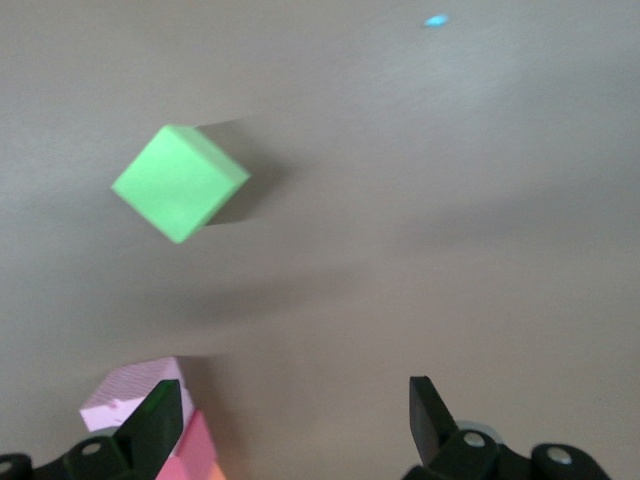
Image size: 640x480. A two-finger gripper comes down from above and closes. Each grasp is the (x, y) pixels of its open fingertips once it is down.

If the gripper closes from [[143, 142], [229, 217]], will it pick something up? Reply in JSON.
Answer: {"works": true}

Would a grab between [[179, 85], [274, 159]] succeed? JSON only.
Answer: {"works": false, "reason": "misses"}

